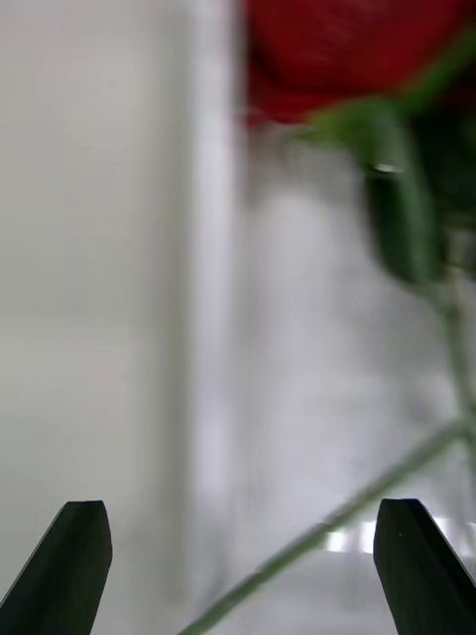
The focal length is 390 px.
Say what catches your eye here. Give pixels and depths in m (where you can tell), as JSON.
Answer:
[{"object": "green stem", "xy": [326, 530], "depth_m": 0.178}, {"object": "red bloom", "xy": [347, 46]}]

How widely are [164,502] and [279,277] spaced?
11.7 cm

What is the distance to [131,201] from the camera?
0.562 feet

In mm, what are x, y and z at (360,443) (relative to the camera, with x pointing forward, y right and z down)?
(174, 57, 56)

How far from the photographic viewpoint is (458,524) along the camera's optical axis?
17.5 centimetres

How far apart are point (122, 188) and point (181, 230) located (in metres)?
0.032

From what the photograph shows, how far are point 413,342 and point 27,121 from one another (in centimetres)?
19.5

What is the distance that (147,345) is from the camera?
17.6cm

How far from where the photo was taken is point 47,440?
18.0cm

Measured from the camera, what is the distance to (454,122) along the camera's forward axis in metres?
0.139

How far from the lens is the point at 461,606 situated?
0.228 feet

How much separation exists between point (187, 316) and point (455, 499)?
0.479ft

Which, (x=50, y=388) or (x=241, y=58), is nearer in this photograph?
(x=241, y=58)

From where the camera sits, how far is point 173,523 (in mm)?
182

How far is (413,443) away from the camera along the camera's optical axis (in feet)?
0.571

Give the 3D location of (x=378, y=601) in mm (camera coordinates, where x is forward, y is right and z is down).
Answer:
(179, 68, 132)

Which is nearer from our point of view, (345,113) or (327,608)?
(345,113)
